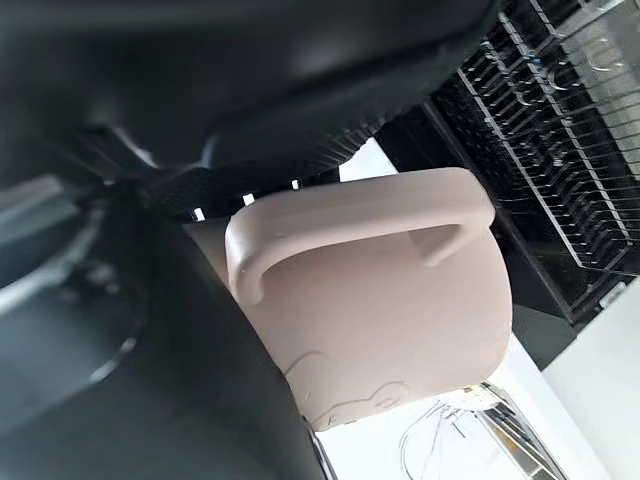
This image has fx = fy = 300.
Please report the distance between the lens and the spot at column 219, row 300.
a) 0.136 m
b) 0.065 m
b
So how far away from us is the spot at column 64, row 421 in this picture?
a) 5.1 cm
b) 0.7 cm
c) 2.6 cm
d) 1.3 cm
a
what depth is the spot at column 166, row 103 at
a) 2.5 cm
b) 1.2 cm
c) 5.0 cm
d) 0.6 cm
c
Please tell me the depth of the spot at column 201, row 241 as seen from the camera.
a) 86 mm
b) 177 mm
a
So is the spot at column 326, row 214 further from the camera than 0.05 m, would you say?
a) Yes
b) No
a
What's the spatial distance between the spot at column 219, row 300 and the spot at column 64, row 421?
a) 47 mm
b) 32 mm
b
